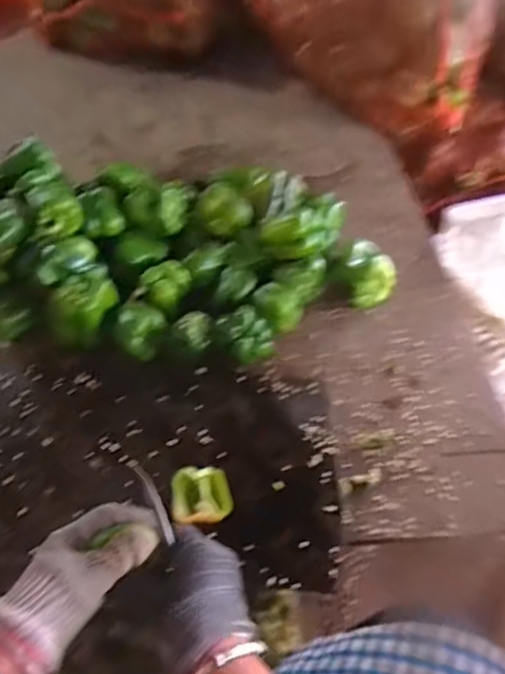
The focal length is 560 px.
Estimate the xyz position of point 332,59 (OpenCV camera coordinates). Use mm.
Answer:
(159, -554, 1122)

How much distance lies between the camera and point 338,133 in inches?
44.55

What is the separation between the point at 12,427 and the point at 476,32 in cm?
104.0

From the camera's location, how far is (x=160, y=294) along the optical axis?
2.453ft

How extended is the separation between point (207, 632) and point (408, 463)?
0.353 meters

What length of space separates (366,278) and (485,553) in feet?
1.581

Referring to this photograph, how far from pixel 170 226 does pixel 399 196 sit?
0.434 m

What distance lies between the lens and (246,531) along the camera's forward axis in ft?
1.958

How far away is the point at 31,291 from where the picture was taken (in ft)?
2.447

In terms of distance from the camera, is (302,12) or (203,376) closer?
(203,376)

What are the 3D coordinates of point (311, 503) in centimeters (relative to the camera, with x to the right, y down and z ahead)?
(6.6, 18.5, 61.8)

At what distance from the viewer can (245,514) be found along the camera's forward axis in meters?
0.607

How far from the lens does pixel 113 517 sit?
47.2 centimetres

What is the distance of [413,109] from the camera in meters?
1.072

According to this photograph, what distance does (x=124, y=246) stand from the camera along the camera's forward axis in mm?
788

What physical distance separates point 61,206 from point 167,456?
0.363 meters

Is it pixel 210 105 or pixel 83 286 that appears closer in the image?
pixel 83 286

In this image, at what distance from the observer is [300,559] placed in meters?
0.579

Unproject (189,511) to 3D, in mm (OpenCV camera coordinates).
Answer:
(-66, 183, 582)

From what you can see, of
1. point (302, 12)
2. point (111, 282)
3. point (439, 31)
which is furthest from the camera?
point (302, 12)

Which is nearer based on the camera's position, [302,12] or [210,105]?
[302,12]

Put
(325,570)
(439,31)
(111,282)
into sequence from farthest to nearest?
(439,31) > (111,282) > (325,570)

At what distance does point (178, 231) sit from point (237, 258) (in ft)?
0.334
